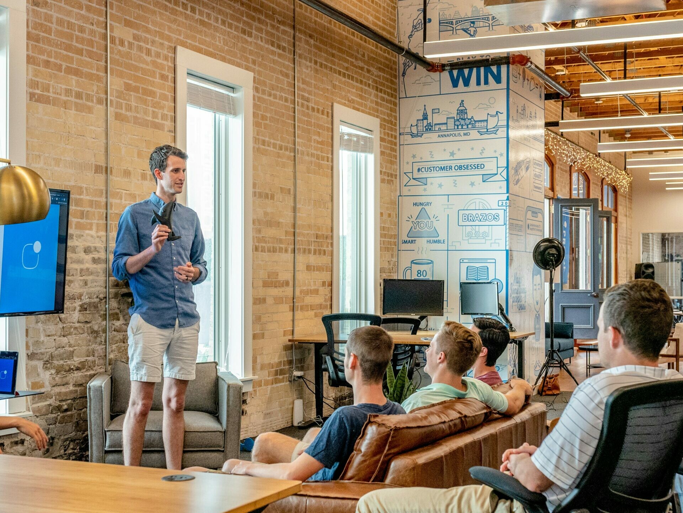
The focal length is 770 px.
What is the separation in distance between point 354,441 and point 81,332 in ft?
8.91

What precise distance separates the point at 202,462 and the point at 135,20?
3.07 metres

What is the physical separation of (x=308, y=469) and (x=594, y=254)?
506 inches

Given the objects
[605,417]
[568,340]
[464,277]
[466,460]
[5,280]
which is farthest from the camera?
[568,340]

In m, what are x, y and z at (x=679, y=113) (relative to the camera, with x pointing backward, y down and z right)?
(-11.83, -2.18, 5.17)

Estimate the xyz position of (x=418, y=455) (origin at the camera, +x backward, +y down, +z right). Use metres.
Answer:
(-2.75, 0.70, 0.27)

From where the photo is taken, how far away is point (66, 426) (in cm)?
482

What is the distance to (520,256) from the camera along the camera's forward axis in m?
8.96

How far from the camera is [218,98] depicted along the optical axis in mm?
6410

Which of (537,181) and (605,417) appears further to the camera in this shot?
(537,181)

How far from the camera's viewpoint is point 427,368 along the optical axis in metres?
3.49

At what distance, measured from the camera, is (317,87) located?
766 cm

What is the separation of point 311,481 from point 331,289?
512 centimetres

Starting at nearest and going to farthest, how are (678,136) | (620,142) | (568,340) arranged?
(568,340) < (620,142) < (678,136)

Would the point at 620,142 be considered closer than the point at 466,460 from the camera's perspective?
No

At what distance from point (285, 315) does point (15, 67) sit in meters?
3.39

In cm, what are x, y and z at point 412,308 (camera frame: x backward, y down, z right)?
(-820, 55, 75)

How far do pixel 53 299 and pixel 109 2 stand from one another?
6.83 feet

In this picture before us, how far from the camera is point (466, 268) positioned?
8.78 m

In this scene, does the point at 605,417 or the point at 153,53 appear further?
the point at 153,53

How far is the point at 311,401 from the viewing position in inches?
297

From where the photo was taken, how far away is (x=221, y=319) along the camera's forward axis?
652cm

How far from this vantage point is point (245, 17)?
664 centimetres
